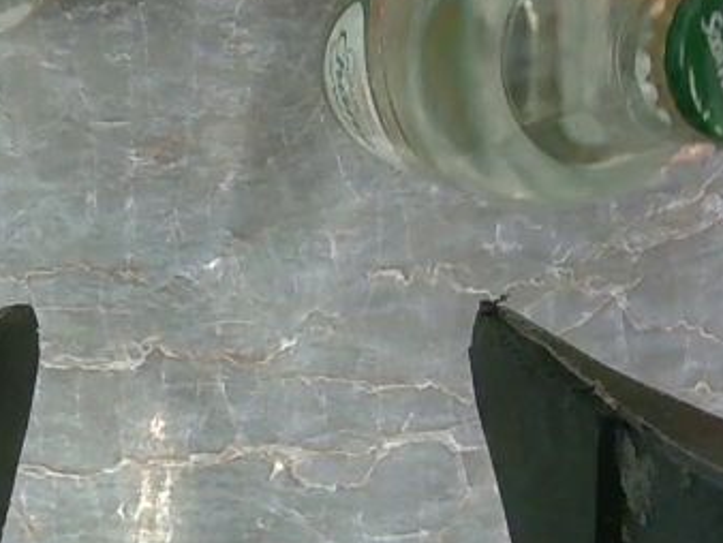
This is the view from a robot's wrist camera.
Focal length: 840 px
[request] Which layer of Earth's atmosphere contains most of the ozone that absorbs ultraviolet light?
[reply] Most of that ozone is found in the stratosphere.
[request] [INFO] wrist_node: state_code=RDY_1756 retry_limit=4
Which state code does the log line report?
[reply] The log line reports the state code RDY_1756.
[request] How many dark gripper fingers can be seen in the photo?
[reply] Two fingers
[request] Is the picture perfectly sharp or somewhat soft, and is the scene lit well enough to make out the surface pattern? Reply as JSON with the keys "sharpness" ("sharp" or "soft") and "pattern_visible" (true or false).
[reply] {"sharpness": "soft", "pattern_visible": true}
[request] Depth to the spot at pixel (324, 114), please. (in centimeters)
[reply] Its depth is about 27.5 centimeters.
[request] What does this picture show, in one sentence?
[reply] A clear bottle with a green cap is partly in view on a grey, marble-like veined surface, with dark gripper fingers at the lower edges.
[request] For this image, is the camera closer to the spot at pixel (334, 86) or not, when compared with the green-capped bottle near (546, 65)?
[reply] No.
